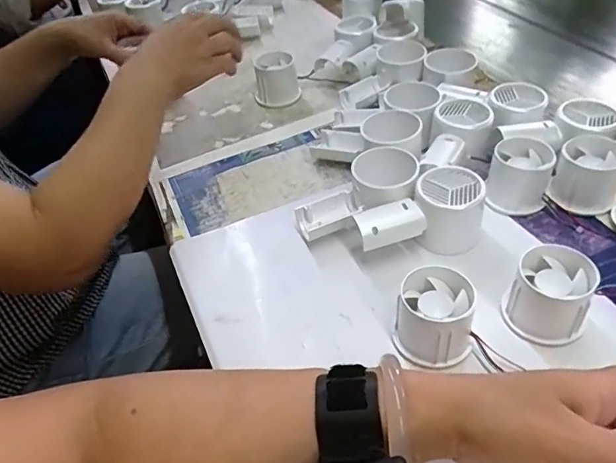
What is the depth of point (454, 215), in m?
0.402
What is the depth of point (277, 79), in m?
0.607
